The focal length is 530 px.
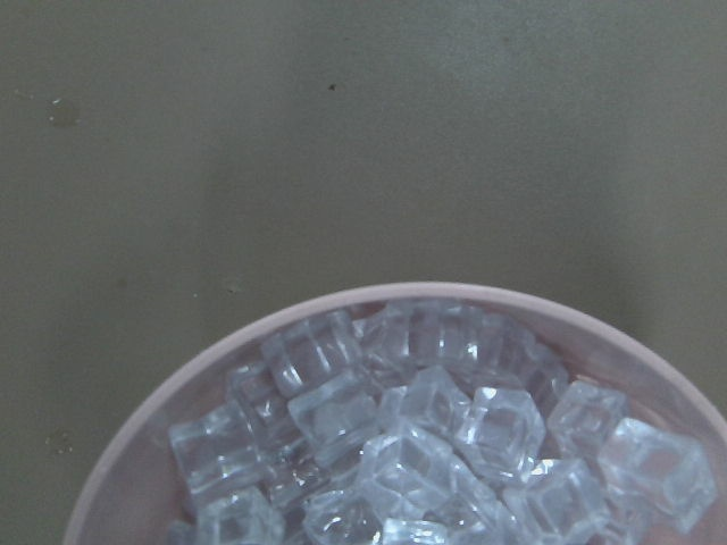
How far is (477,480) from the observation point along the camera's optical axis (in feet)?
0.578

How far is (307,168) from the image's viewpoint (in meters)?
0.225

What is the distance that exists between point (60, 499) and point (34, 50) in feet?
0.657

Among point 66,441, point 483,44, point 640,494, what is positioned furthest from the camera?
point 66,441

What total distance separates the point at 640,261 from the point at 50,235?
258 mm

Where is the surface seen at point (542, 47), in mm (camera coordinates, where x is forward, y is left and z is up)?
(219, -74, 93)

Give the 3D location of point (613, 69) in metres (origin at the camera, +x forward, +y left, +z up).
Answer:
(0.220, -0.104, 0.084)

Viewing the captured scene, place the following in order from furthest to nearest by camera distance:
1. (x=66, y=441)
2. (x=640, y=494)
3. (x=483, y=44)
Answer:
(x=66, y=441)
(x=483, y=44)
(x=640, y=494)

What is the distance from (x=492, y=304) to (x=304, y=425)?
0.074 m

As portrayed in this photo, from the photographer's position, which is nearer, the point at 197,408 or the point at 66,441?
the point at 197,408

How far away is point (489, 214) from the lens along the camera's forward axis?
22.8cm

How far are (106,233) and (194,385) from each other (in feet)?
0.316

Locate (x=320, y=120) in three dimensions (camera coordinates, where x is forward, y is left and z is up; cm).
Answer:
(22.3, 1.9, 6.4)

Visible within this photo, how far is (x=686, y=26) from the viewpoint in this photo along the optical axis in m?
0.218

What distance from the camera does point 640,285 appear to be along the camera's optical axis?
9.13 inches

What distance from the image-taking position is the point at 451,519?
0.576 feet

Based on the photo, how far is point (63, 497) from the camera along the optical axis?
24.4 cm

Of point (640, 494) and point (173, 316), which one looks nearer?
point (640, 494)

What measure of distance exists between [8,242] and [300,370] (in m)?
0.152

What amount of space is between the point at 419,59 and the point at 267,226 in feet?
0.313

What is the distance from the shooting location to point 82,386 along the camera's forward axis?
237 mm

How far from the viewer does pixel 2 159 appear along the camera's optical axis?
224 mm
